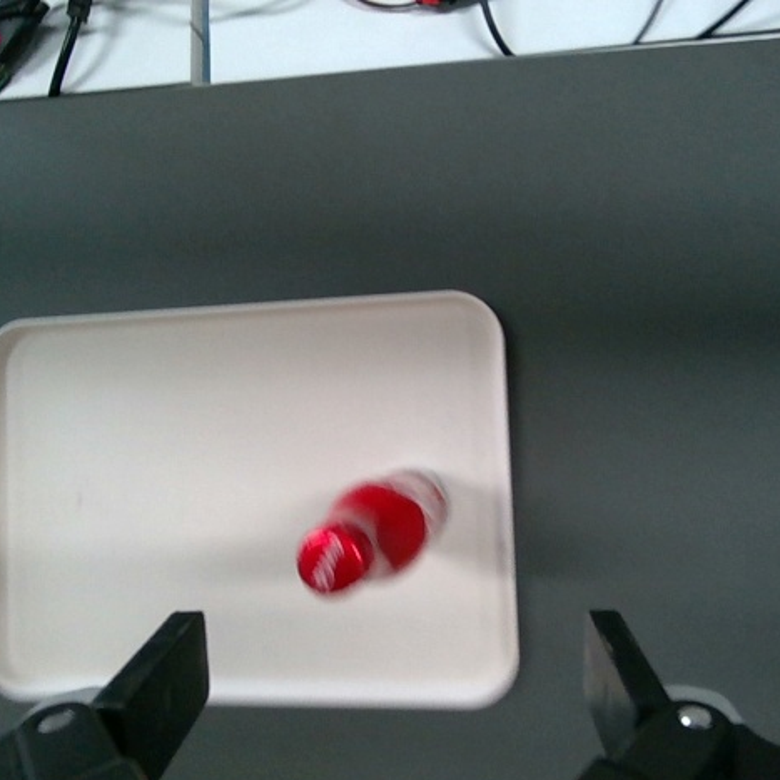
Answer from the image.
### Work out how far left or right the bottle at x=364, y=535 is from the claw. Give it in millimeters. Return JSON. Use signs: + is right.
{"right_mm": -18}

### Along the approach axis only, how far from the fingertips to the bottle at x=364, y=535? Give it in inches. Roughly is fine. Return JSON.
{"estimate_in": 4}

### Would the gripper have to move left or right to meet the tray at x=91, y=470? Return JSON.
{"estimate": "left"}

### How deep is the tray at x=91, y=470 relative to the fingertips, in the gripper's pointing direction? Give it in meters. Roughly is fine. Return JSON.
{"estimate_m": 0.30}

